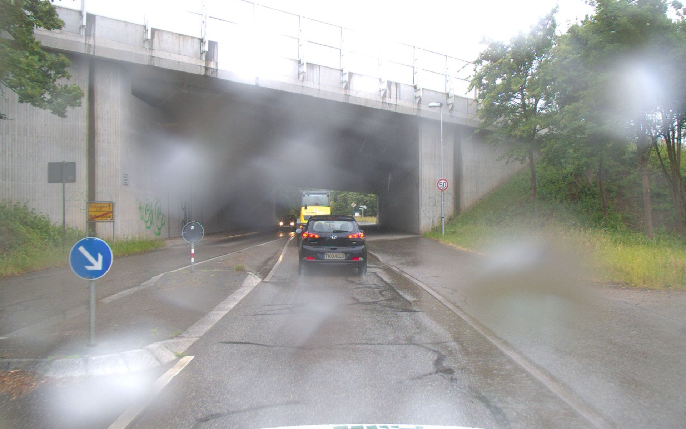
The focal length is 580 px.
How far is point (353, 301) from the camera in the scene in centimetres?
1369

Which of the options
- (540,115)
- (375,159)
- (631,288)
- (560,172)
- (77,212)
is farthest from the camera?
(375,159)

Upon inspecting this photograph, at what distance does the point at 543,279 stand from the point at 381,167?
162 feet

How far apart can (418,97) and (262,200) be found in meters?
35.0

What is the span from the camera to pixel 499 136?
3070 centimetres

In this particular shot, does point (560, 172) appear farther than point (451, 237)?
Yes

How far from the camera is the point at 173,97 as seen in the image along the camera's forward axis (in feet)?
93.8

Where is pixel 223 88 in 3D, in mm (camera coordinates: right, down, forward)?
(-6168, -5733, 28449)

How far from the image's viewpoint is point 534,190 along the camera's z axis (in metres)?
31.9

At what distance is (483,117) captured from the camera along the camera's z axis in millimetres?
33487

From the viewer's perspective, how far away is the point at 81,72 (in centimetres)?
2402

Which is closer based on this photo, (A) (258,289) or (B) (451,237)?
(A) (258,289)

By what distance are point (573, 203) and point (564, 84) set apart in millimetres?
6729

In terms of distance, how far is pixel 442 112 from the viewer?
34.1 metres

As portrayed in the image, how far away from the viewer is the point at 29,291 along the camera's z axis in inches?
221

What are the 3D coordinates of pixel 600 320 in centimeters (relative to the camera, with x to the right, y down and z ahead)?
(352, 146, 806)

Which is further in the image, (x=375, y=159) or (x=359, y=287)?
(x=375, y=159)

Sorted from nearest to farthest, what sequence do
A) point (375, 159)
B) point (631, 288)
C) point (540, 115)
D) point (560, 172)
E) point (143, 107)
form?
point (631, 288)
point (143, 107)
point (540, 115)
point (560, 172)
point (375, 159)

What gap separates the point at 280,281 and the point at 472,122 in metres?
25.2

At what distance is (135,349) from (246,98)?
2474 centimetres

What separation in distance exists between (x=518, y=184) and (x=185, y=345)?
3213cm

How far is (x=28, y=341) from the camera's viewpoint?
18.5ft

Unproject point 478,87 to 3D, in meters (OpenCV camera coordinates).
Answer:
(6.97, -6.30, 30.91)
